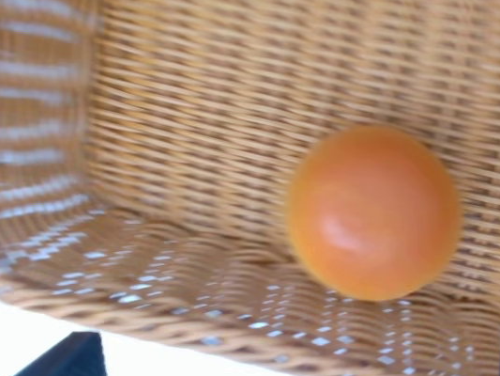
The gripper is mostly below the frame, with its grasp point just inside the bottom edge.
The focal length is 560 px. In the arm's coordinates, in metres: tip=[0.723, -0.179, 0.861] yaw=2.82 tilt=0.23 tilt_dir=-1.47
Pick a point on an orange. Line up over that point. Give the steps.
Orange: at (374, 206)
Spot straight below the gripper: (320, 242)
Error right in the picture ≈ 0.021 m
Error up in the picture ≈ 0.015 m
Picture right, in the arm's axes = (cos(yaw), sin(yaw)) = (cos(2.82), sin(2.82)) = (-0.949, 0.316)
Picture up, in the arm's axes = (-sin(yaw), cos(yaw)) = (-0.316, -0.949)
Move = error right × picture right + error up × picture up = 0.021 × (-0.949, 0.316) + 0.015 × (-0.316, -0.949) = (-0.025, -0.008) m
New position = tip + move = (0.723, -0.179) + (-0.025, -0.008) = (0.698, -0.187) m
Length of the move = √((-0.025)² + (-0.008)²) = 0.026 m
Lined up before the move (within 0.02 m)? 0.026 ≥ 0.02, so no
